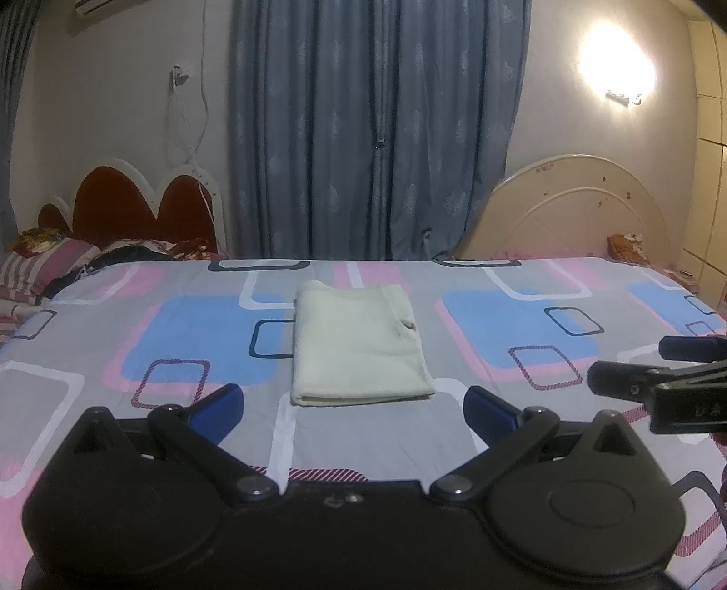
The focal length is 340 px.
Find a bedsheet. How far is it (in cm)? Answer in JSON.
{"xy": [510, 331], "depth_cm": 51.6}
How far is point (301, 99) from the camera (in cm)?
124.0
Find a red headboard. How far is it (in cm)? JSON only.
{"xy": [131, 204], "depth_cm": 140.3}
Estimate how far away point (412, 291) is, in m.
0.633
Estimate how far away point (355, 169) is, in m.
1.460
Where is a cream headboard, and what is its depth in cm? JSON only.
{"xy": [572, 214], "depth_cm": 156.8}
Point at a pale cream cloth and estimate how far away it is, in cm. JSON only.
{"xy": [358, 345], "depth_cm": 45.3}
